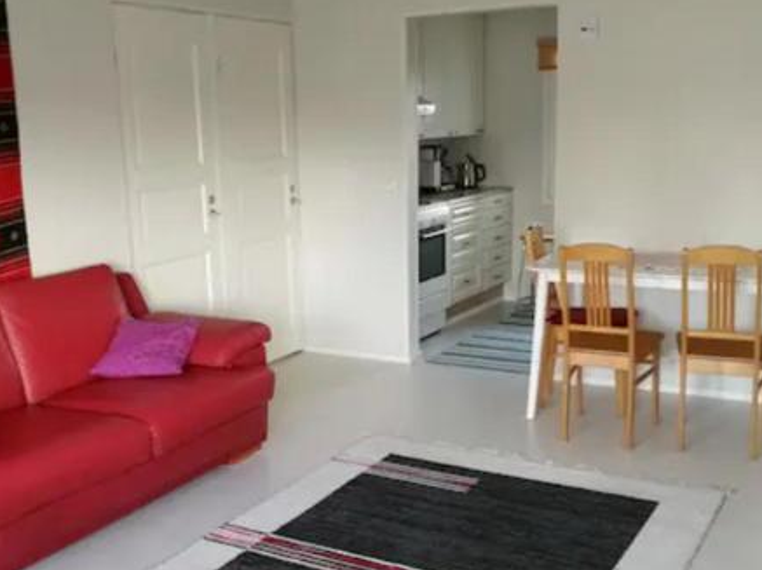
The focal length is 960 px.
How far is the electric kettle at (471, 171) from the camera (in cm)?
717.6
